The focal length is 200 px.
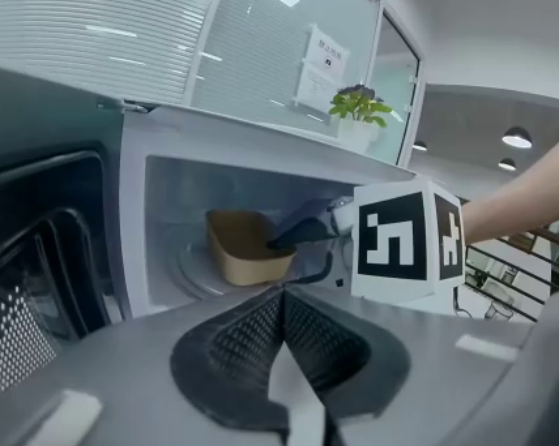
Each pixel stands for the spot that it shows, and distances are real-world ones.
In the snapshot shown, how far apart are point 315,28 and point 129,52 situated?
3.067 feet

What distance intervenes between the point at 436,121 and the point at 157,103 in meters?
3.37

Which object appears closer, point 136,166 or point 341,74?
point 136,166

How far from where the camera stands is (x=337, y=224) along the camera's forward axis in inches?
6.21

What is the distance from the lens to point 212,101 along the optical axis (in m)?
0.70

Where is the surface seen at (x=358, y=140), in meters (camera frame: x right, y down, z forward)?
(0.152, -0.155, 0.337)

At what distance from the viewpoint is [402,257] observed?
10.9cm

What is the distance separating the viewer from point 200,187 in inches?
15.52

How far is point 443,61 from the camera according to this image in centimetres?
134.3

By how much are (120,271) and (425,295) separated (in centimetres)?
18.1

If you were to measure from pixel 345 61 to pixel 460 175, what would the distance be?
9.023ft

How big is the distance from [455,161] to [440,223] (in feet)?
11.59

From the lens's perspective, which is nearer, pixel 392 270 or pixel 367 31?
pixel 392 270

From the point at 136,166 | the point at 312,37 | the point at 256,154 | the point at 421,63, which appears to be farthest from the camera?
the point at 421,63

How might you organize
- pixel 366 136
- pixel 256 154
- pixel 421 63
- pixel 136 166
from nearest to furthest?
pixel 136 166
pixel 256 154
pixel 366 136
pixel 421 63

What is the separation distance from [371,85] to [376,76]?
0.12 metres

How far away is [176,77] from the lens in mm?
586

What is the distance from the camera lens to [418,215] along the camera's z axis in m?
0.10

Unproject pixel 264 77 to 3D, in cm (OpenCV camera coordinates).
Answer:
(-7.5, -67.4, 76.4)

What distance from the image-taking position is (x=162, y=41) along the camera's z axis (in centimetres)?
48.8

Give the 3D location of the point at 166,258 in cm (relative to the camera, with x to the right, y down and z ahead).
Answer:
(-16.1, 5.5, 26.6)

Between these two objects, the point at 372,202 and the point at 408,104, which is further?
the point at 408,104

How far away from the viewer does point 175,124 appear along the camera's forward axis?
0.10 m
